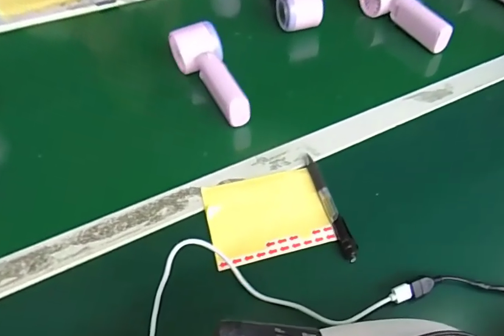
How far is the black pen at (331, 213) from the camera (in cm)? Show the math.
Edges: (308, 154), (353, 262)
True span parallel to the image plane ≈ 12.5 cm
Span in the image = sqrt((353 - 308)^2 + (262 - 154)^2) = 117 px
Focal length ≈ 390 px
Depth = focal length * true span / span in the image = 390 * 12.5 / 117 = 41.7 cm
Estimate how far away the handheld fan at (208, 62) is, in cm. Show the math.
Edges: (187, 25), (234, 127)
True span parallel to the image plane ≈ 14.2 cm
Span in the image = sqrt((234 - 187)^2 + (127 - 25)^2) = 112 px
Depth = focal length * true span / span in the image = 390 * 14.2 / 112 = 49.4 cm
